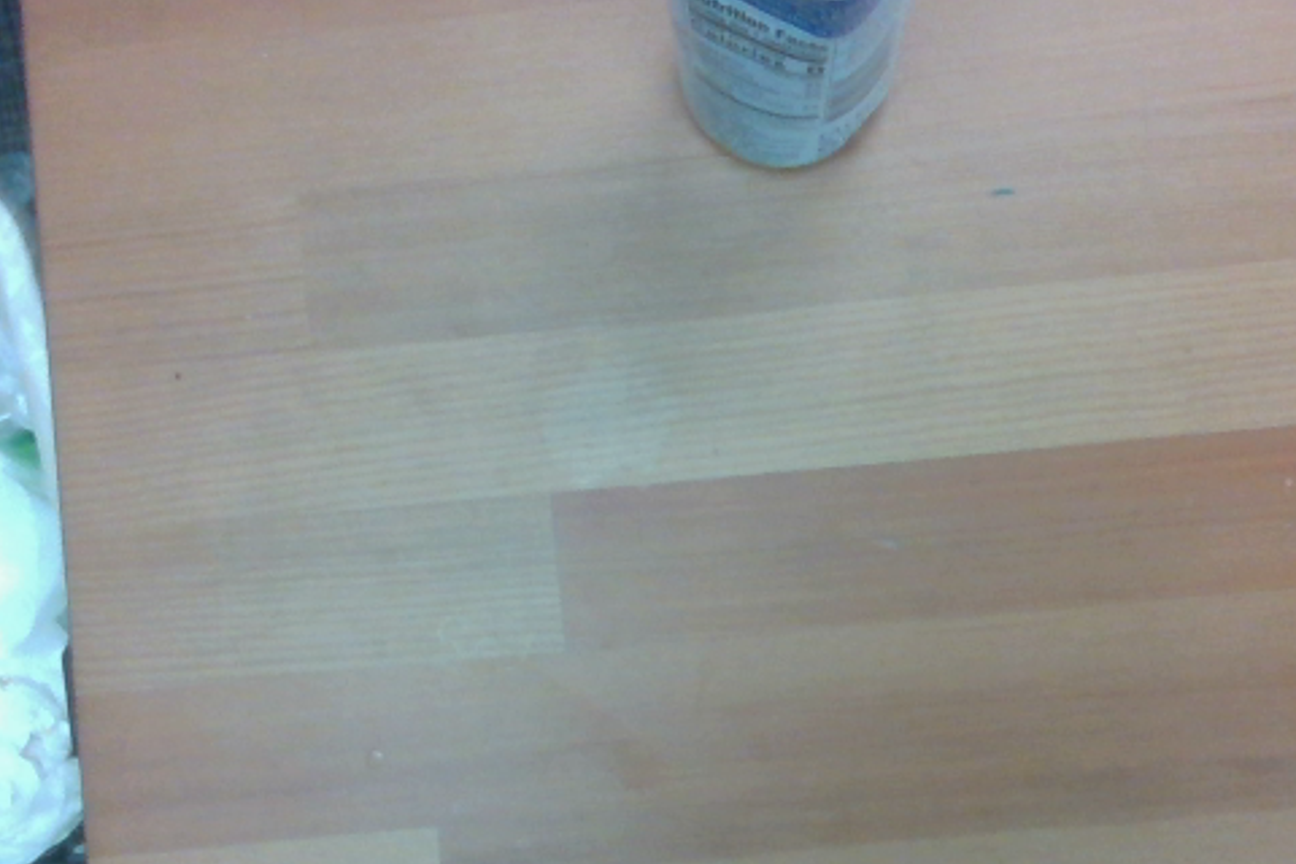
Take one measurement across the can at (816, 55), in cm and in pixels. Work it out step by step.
True size ~ 5.0 cm
Opposite edges: (679, 55), (895, 55)
Size in the image = 895 - 679 = 216 px
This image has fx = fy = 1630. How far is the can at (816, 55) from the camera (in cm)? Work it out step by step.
Depth = focal length * true size / size in the image = 1630 * 5.0 / 216 = 37.7 cm
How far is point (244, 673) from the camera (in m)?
0.443
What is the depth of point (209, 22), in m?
0.439
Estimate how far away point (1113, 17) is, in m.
0.434
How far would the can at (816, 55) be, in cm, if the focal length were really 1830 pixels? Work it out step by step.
Depth = focal length * true size / size in the image = 1830 * 5.0 / 216 = 42.4 cm
